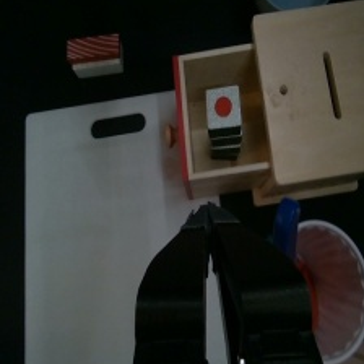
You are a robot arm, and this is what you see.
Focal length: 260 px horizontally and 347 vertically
Actual length of the small red-striped toy seen at [94, 51], please.
7.2 cm
